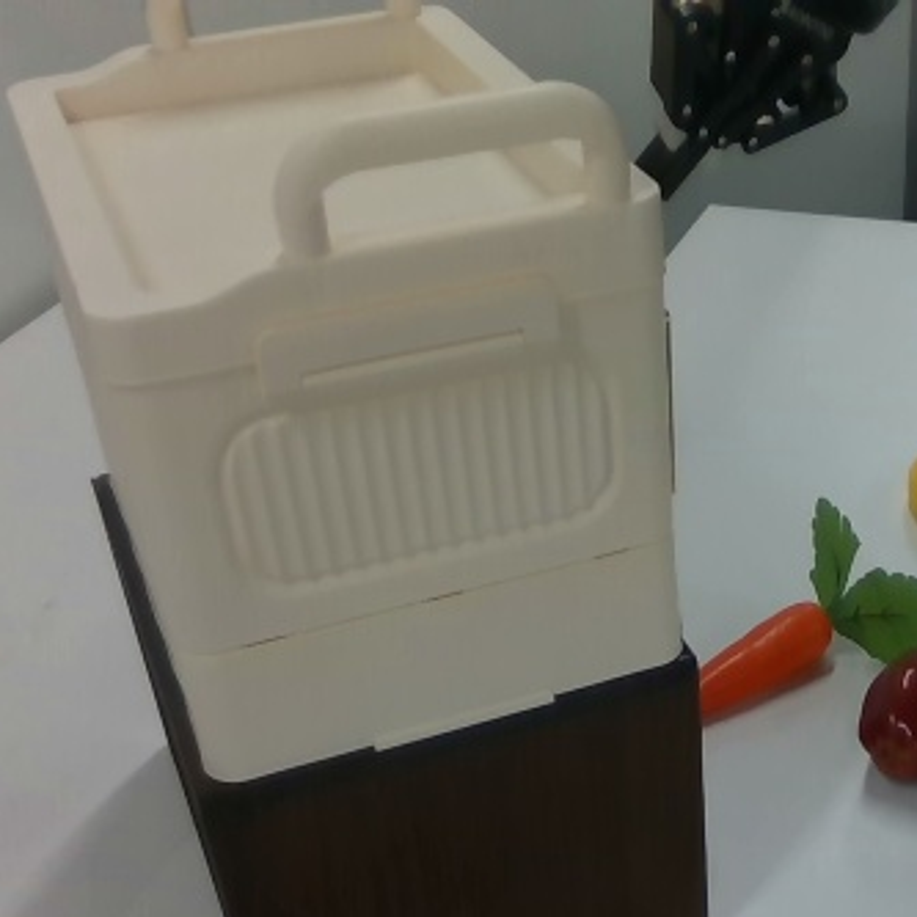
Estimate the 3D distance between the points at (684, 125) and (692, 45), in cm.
5.3
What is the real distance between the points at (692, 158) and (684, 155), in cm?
0.6
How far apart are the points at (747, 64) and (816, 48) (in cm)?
4.1
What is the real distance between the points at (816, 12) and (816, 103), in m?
0.082
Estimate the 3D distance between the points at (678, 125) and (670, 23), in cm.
6.3
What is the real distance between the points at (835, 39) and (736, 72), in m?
0.055
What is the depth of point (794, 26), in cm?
80.4
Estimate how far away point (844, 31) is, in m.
0.783
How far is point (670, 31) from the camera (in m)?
0.781
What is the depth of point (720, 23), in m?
0.790
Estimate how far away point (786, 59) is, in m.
0.819
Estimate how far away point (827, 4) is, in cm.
77.0
